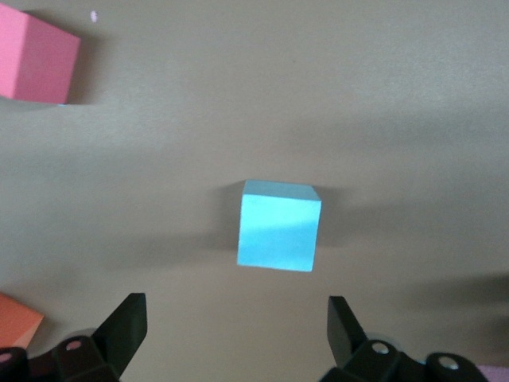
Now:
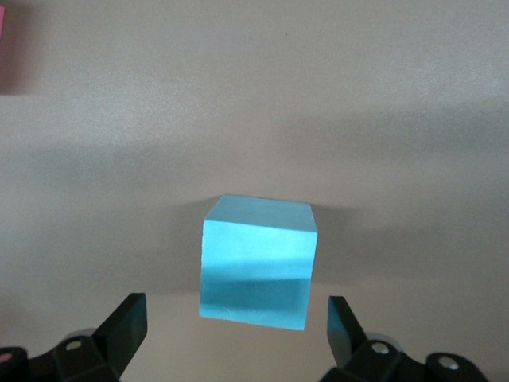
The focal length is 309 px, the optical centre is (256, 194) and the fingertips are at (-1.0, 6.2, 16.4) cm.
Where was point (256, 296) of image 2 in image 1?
[278, 248]
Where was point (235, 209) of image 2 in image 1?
[260, 188]
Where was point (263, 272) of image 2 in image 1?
[284, 231]
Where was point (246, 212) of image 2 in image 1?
[269, 190]
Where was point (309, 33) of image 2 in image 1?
[311, 60]
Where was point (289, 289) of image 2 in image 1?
[301, 243]
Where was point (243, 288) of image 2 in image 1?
[270, 243]
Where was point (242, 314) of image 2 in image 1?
[268, 262]
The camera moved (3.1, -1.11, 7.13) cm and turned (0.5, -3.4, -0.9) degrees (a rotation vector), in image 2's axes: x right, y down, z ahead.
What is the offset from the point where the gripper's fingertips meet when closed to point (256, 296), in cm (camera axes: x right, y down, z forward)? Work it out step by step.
Same point in image 1: (278, 248)
Lens distortion: small
Without the rotation = (278, 248) rotated by (-0.5, 3.4, 0.9) degrees = (296, 252)
Parallax in y = 252 - 296 = -44 px
Pixels from centre = 252 - 194 = 58 px
Depth = (focal length * move down - pixels from centre * move ahead) / parallax = (309 * (-1.11) - 58 * 7.13) / (-44) = (-342.99 - 413.54) / (-44) = -756.53 / (-44) = 17.2 cm
Right of the camera = (x - centre x) * depth / focal length = (256 - 256) * 17.2 / 309 = 0.0 cm
Down from the camera = (y - centre y) * depth / focal length = (296 - 194) * 17.2 / 309 = 5.7 cm
From the fingertips = (right, down, depth) - fingertips = (0.0, 5.7, 17.2) - (-1.0, 6.2, 16.4) = (1.0, -0.5, 0.8) cm
Between the fingers? maybe
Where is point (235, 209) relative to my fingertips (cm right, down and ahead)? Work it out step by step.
Same point in image 1: (260, 188)
Lens distortion: small
Without the rotation = (260, 188) rotated by (-0.5, 3.4, 0.9) degrees = (278, 191)
Parallax in x = 278 - 235 = 43 px
Pixels from centre = 278 - 256 = 22 px
Depth = (focal length * move right - pixels from centre * move ahead) / parallax = (309 * 3.1 - 22 * 7.13) / 43 = (957.9 - 156.86) / 43 = 801.04 / 43 = 18.6 cm
Right of the camera = (x - centre x) * depth / focal length = (235 - 256) * 18.6 / 309 = -1.3 cm
Down from the camera = (y - centre y) * depth / focal length = (209 - 194) * 18.6 / 309 = 0.9 cm
From the fingertips = (right, down, depth) - fingertips = (-1.3, 0.9, 18.6) - (-1.0, 6.2, 16.4) = (-0.3, -5.3, 2.2) cm
Between the fingers? no
